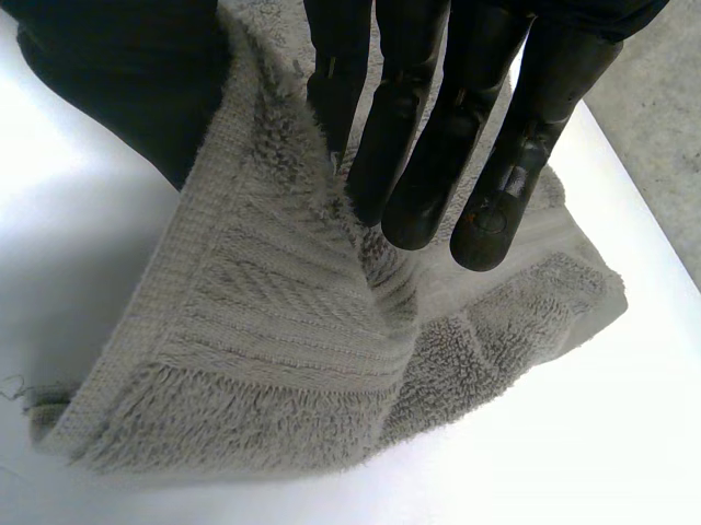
**Check which of point <646, 289> and point <618, 78> is farther from the camera.**
point <618, 78>

**What depth does the camera see point <646, 54> at, in cm? Digits only.**
56.8

**Determine whether point <651, 286> is located at a distance greater than 120 centimetres from the camera. (Y/N)**
N

**Tell me how far it is between point <651, 286> and point <643, 213>. (in cm) Digits only.**
13.2

**Tell me how far into the scene point <643, 213> sits, measured from the camera. (in cm) Digits only.**
56.3

**How far is point <686, 106> from me, looking through this camera, in cm? Digits only.**
54.8

**distance camera point <679, 60>
(in cm) Digits only.**
54.5

